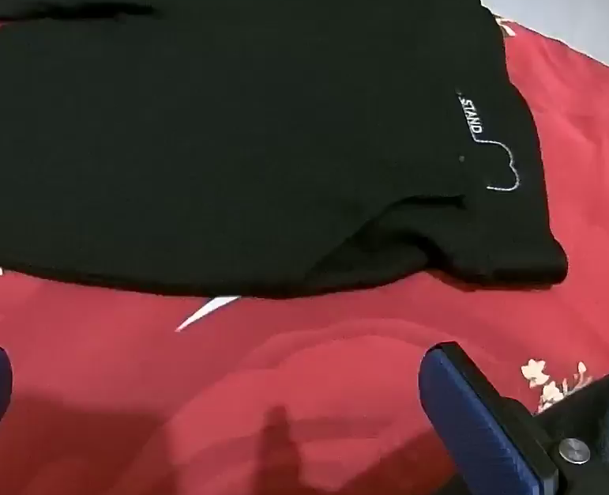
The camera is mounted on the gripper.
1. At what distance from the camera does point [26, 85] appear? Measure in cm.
27.2
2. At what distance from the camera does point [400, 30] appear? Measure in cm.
32.3
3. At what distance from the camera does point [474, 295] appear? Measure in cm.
23.4
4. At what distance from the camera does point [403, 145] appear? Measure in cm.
25.7
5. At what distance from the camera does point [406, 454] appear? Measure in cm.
19.9
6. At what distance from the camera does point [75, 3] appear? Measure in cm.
30.1
